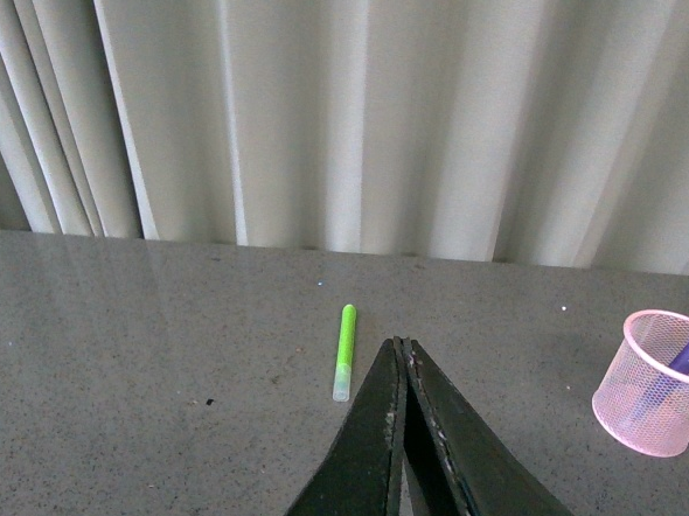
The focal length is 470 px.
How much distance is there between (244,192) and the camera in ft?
2.08

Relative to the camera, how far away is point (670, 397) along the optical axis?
36.9 centimetres

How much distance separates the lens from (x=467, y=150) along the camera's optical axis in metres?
0.59

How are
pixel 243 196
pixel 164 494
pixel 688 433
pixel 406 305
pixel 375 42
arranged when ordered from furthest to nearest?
1. pixel 243 196
2. pixel 406 305
3. pixel 375 42
4. pixel 688 433
5. pixel 164 494

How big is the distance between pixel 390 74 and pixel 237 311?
0.33 meters

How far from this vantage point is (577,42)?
0.53m

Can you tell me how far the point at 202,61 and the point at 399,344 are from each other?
1.904 feet

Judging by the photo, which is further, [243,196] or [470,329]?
[243,196]

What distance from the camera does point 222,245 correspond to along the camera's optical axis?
0.69 metres

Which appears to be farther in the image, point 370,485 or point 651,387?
point 651,387

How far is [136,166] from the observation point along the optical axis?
615mm

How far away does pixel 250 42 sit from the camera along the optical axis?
53.7 cm

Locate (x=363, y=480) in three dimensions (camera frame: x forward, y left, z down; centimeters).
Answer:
(6.1, -0.3, 2.9)

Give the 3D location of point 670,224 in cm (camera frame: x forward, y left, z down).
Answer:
(64.2, -45.8, -4.7)

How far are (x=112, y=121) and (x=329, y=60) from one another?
29.7 centimetres

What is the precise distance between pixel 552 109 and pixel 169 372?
0.54m

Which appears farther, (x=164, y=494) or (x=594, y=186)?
(x=594, y=186)

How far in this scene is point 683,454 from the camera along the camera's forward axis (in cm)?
40.5

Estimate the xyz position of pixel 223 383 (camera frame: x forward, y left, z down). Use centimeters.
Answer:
(45.3, 11.7, 12.2)

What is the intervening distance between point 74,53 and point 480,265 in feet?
1.91

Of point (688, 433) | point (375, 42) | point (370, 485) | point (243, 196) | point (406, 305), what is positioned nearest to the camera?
point (370, 485)

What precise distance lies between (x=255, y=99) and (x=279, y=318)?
0.880 ft

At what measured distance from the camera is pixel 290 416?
1.380ft
